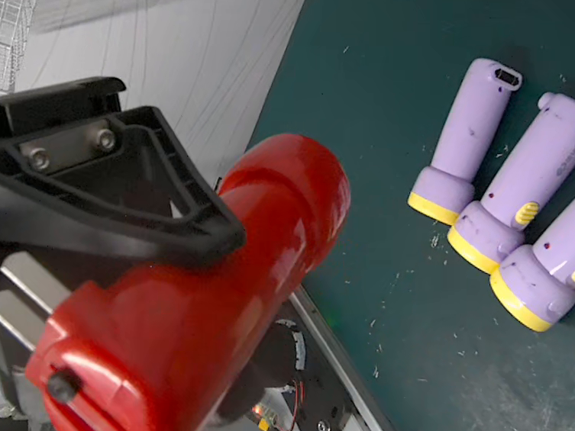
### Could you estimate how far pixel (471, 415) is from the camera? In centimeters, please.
39.5 centimeters

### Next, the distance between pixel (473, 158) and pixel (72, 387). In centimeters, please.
34.9 centimeters

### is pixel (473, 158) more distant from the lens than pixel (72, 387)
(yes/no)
yes

